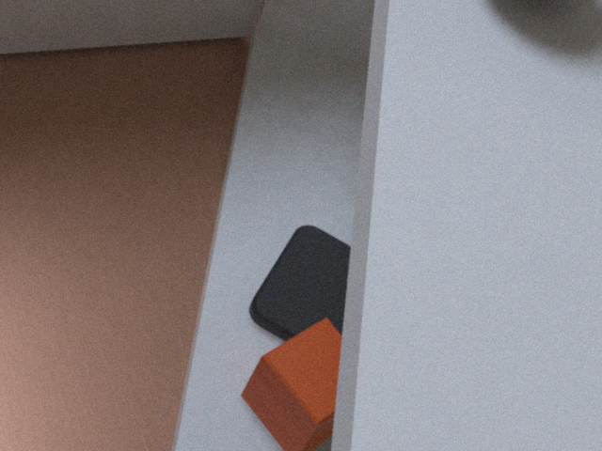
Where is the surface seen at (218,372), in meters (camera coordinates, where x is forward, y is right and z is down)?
(0.536, -0.038, 0.069)

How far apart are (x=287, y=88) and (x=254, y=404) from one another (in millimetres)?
210

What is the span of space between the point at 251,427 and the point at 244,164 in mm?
155

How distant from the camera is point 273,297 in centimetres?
56.0

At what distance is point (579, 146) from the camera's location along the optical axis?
0.956 feet

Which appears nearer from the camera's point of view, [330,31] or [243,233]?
[243,233]

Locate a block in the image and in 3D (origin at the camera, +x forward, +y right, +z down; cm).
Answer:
(298, 388), at (49.7, -0.1, 7.1)

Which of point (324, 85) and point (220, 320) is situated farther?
point (324, 85)

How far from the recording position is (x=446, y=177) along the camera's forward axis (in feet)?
0.888

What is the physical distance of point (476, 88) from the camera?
0.292 meters

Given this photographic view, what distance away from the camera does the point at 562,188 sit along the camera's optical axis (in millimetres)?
280

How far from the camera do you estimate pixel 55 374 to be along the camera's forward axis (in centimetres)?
52.6

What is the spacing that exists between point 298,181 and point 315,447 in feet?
0.512

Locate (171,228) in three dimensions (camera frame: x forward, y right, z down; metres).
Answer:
(0.594, -0.067, 0.002)

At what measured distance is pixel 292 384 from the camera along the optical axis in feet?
1.630

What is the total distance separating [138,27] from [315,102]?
10.9 centimetres

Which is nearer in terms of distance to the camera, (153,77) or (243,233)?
(243,233)

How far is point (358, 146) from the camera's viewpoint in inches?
25.54
